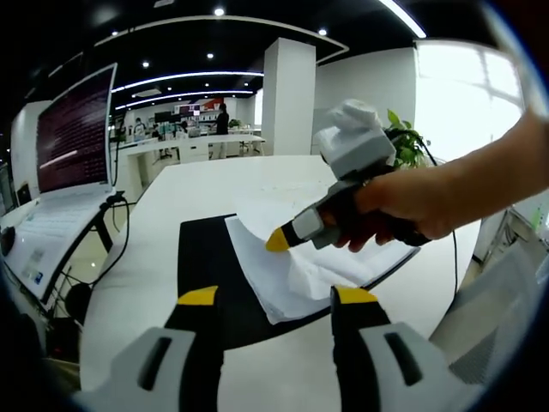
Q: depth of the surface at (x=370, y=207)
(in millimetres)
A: approximately 145 millimeters
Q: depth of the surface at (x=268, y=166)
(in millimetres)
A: approximately 901 millimeters
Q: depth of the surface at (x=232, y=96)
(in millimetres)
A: approximately 5842 millimeters
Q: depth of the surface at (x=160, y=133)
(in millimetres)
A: approximately 4413 millimeters
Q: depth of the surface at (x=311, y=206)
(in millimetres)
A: approximately 176 millimeters
